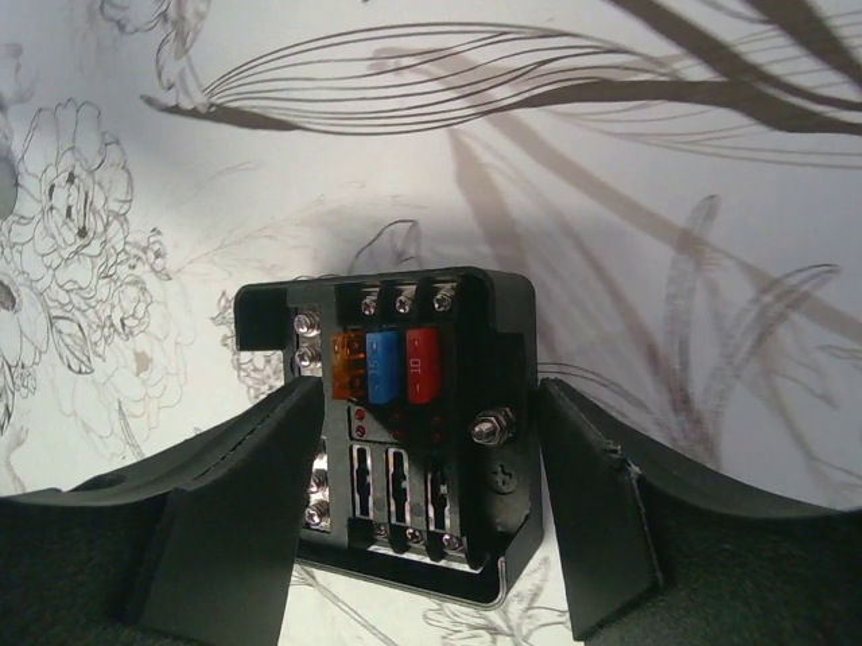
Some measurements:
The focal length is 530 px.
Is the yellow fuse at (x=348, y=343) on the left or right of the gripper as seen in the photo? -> Going by the photo, left.
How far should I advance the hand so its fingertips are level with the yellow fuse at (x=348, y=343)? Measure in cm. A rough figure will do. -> That'd be 1 centimetre.
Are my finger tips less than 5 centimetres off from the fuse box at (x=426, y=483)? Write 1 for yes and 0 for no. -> 1
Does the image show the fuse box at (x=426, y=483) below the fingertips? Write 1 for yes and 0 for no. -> 1.
